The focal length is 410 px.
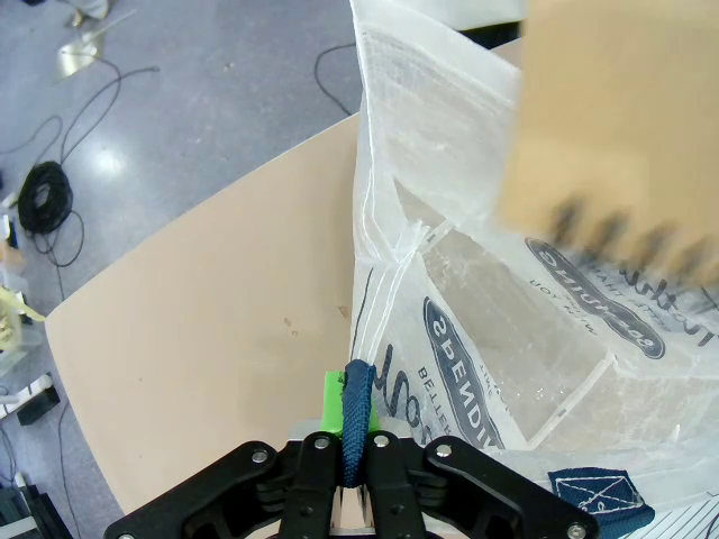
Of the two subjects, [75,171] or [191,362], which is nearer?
[191,362]

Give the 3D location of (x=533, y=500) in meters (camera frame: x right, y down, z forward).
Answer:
(0.040, 0.052, 0.077)

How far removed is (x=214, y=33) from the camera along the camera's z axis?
1530mm

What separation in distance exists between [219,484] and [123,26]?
239.0 centimetres

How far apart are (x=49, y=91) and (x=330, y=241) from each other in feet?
7.420

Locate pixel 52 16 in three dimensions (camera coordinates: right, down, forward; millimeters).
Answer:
(-2058, -1741, 1765)

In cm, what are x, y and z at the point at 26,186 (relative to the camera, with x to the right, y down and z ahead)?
(-161.1, -42.6, 148.6)

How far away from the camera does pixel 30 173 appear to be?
149.8cm

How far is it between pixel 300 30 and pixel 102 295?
1486mm

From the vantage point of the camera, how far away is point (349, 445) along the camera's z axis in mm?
109

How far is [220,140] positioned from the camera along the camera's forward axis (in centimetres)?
142.3

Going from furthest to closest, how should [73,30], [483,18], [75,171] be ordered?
[73,30]
[75,171]
[483,18]

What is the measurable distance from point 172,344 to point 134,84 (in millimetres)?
1673

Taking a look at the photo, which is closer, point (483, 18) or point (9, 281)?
point (483, 18)

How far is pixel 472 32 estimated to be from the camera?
448 mm

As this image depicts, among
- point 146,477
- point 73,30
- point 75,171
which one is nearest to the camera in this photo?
point 146,477

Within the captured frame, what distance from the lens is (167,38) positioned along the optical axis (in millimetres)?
1559

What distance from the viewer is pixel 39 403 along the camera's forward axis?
1.322 meters

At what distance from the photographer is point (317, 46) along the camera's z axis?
1.462 m

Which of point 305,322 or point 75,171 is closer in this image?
point 305,322

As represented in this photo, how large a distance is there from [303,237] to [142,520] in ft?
1.186

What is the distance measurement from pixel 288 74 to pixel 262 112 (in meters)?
0.194

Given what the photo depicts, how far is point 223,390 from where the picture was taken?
0.400m
